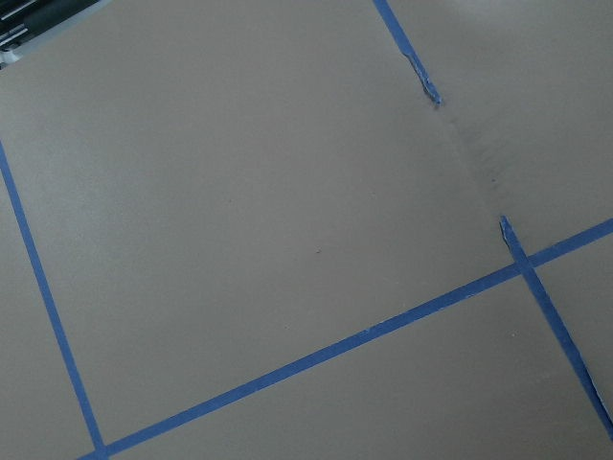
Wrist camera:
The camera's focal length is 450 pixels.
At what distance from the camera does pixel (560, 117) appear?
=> About 35.5 cm
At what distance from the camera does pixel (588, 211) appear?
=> About 34.5 cm
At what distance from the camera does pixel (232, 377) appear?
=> About 38.9 cm
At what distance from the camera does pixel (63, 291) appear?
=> About 43.0 cm
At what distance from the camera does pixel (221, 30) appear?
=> About 42.3 cm
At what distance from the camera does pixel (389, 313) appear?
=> About 36.7 cm
